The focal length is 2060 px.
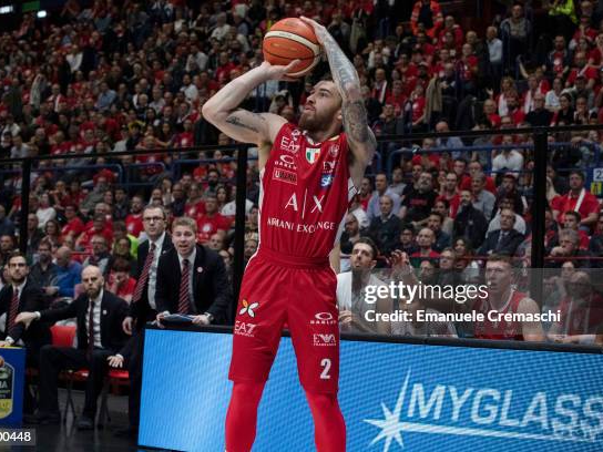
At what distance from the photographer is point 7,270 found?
20.6 metres

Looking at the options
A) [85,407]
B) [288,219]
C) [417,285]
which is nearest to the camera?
[288,219]

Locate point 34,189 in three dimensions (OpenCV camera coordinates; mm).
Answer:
(-3051, -412, 23593)

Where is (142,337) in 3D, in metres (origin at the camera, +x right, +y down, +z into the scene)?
(-1.33, 0.93, 17.20)

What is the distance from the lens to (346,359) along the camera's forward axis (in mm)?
13674

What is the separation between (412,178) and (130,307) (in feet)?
10.3

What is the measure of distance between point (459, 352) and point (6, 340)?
22.6 ft

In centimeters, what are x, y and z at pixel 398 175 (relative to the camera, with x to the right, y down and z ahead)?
(91, -47, 1938)

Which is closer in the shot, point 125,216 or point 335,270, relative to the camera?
point 335,270

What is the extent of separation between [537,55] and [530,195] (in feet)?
39.0

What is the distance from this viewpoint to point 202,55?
3671cm

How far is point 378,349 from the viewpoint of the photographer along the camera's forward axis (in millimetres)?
13417

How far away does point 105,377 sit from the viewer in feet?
58.7

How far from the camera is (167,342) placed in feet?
50.5

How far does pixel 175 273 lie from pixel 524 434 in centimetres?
533

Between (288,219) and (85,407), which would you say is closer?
(288,219)

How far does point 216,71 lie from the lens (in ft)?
117

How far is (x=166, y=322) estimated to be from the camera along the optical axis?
15.4 meters

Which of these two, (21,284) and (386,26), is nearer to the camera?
(21,284)

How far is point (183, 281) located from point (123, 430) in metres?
1.30

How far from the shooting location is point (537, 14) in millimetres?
30113

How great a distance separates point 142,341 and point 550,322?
5.41 meters

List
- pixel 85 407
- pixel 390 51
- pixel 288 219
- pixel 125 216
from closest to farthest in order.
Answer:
1. pixel 288 219
2. pixel 85 407
3. pixel 125 216
4. pixel 390 51
